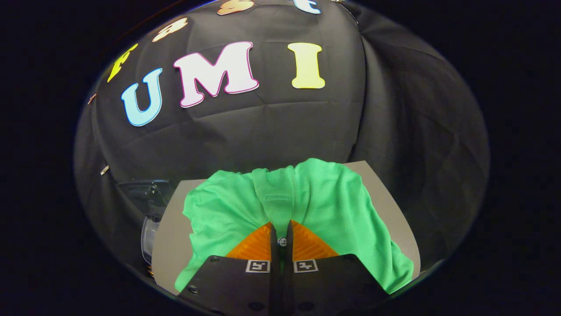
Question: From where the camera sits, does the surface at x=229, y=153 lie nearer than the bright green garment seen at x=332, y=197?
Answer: Nope.

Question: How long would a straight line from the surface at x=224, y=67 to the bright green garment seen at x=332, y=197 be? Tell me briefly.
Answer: roughly 64.4 cm

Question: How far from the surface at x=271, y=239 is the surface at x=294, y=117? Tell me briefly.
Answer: approx 63.0 cm

